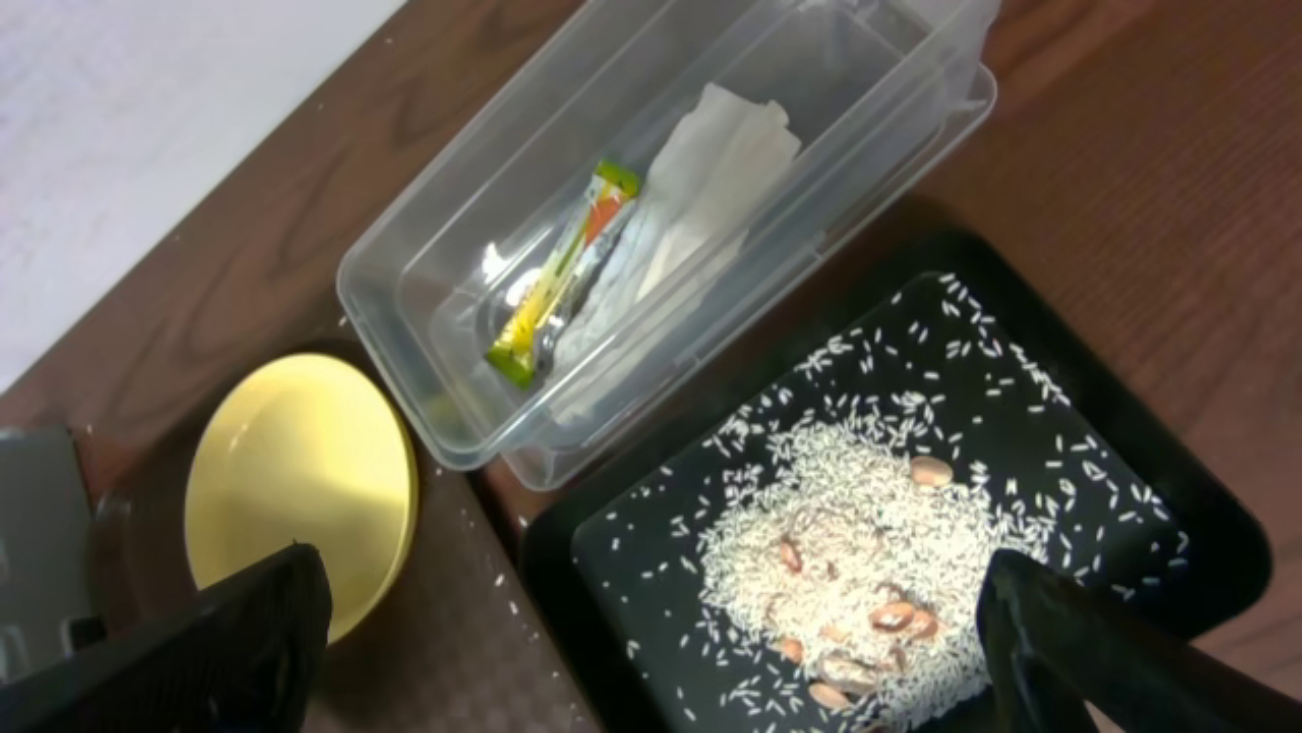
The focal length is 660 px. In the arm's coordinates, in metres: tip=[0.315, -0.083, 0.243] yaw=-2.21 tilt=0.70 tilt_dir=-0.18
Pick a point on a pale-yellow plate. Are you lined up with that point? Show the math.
Pale-yellow plate: at (306, 465)
Spot straight below the gripper: (823, 525)
Error right in the picture ≈ -0.332 m
Error up in the picture ≈ 0.031 m
Picture right, in the arm's axes = (cos(yaw), sin(yaw)) = (cos(-2.21), sin(-2.21)) = (-0.597, -0.803)
Picture up, in the arm's axes = (-sin(yaw), cos(yaw)) = (0.803, -0.597)
Move = error right × picture right + error up × picture up = -0.332 × (-0.597, -0.803) + 0.031 × (0.803, -0.597) = (0.223, 0.248) m
Goal = tip + move = (0.315, -0.083) + (0.223, 0.248) = (0.538, 0.165) m
Length of the move = √(0.223² + 0.248²) = 0.334 m
Lined up (within 0.02 m)? 0.334 ≥ 0.02, so no
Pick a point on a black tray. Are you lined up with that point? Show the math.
Black tray: at (603, 607)
Spot straight below the gripper: (823, 525)
Error right in the picture ≈ -0.118 m
Error up in the picture ≈ -0.045 m
Picture right, in the arm's axes = (cos(yaw), sin(yaw)) = (cos(-2.21), sin(-2.21)) = (-0.597, -0.803)
Picture up, in the arm's axes = (-sin(yaw), cos(yaw)) = (0.803, -0.597)
Move = error right × picture right + error up × picture up = -0.118 × (-0.597, -0.803) + (-0.045) × (0.803, -0.597) = (0.034, 0.122) m
Goal = tip + move = (0.315, -0.083) + (0.034, 0.122) = (0.349, 0.039) m
Length of the move = √(0.034² + 0.122²) = 0.127 m
Lined up (within 0.02 m)? 0.127 ≥ 0.02, so no
